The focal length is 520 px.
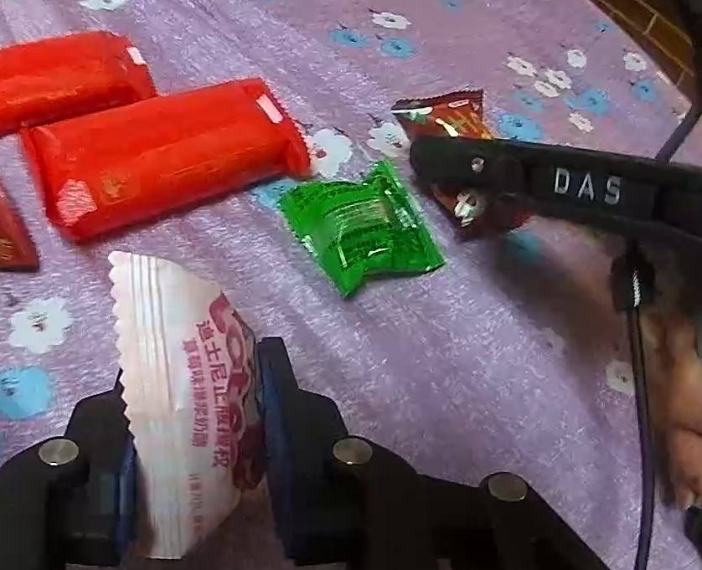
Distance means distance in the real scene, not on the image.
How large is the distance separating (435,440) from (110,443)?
0.101 metres

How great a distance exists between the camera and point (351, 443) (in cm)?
8.6

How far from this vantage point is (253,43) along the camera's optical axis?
0.246m

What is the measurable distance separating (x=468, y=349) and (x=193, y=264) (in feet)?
0.320

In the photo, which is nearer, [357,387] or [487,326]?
[357,387]

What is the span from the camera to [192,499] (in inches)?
3.22

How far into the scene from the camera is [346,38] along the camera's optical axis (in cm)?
27.8

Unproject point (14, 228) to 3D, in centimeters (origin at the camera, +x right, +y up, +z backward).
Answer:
(-10.6, 1.6, -13.9)

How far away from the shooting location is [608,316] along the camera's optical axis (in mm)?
208

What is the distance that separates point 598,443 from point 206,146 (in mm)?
181

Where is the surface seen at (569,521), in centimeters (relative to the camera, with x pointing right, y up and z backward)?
(7.7, -7.8, -14.8)

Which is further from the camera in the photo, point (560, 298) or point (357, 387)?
point (560, 298)

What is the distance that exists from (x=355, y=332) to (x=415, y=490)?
0.093 metres

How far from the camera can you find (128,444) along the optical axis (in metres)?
0.079

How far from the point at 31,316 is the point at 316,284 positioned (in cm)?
9.2

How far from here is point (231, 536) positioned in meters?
0.119

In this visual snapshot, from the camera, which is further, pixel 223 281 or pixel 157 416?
pixel 223 281

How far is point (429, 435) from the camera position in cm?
15.3

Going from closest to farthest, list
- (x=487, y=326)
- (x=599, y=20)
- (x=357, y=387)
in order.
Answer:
(x=357, y=387), (x=487, y=326), (x=599, y=20)

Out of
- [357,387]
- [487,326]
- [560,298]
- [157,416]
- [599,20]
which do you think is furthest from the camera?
[599,20]

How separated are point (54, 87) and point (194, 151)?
0.070 meters

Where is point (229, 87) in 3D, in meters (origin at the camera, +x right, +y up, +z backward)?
(-0.049, 0.083, -0.201)

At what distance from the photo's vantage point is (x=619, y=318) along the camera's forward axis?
0.210 m
